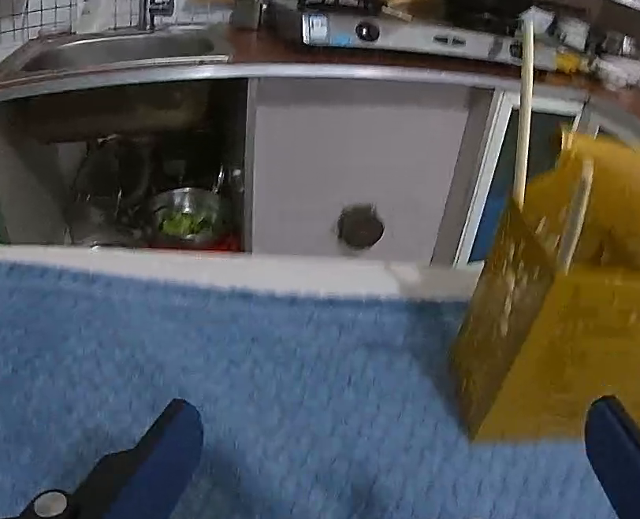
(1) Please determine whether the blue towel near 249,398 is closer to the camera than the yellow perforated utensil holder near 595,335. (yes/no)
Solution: No.
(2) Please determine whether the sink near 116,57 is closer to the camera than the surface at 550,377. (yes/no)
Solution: No.
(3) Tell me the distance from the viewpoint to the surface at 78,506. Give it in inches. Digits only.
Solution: 2.7
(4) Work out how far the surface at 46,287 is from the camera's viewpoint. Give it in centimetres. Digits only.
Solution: 33.3
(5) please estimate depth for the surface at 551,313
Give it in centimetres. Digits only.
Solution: 19.9
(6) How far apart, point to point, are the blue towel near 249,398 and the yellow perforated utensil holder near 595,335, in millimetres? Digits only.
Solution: 193
